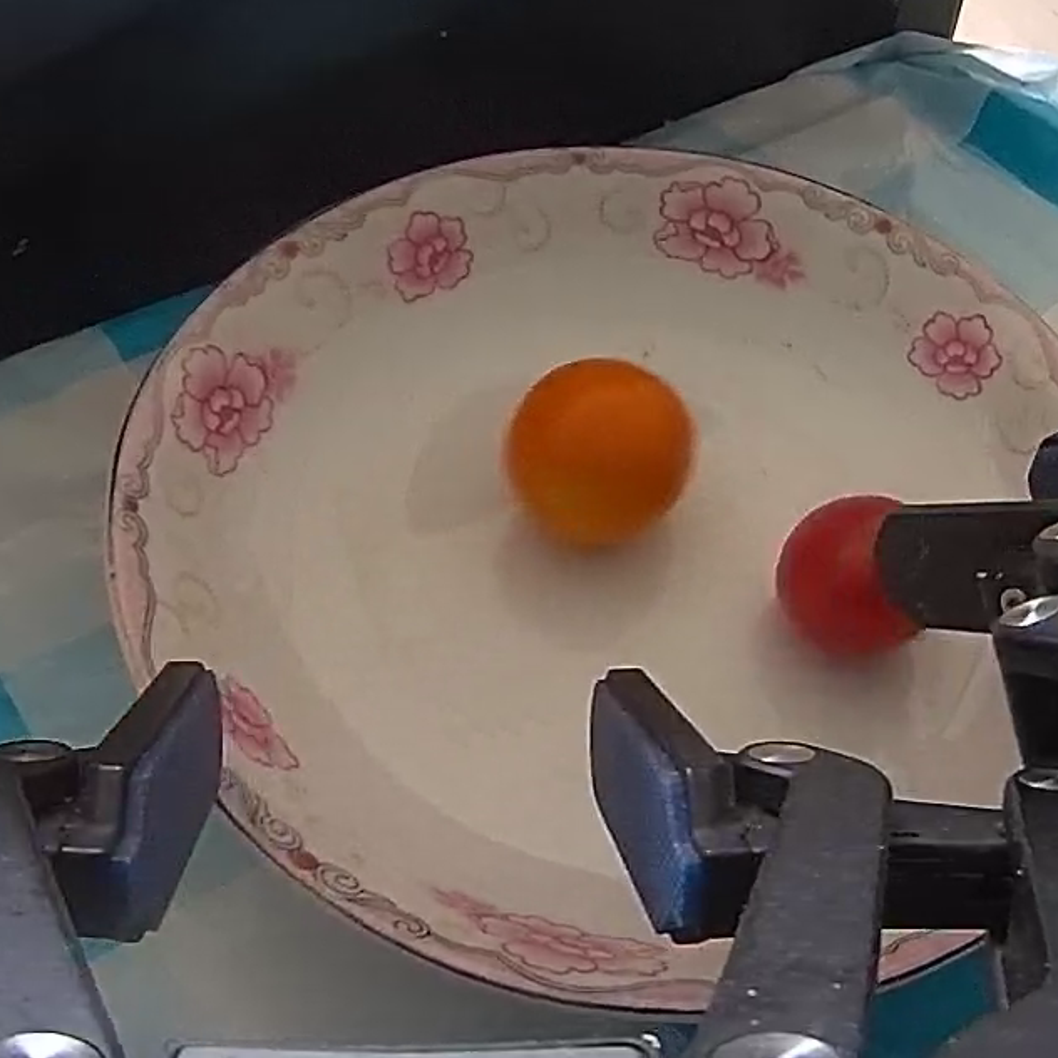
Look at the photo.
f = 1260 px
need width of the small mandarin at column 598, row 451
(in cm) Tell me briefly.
Looks like 3.2 centimetres.
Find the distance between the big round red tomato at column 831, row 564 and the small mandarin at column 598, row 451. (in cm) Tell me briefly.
It's about 4.4 centimetres.
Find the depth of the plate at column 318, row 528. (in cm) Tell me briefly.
22.5 centimetres.
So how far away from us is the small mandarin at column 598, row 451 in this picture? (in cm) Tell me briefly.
Around 21.0 centimetres.
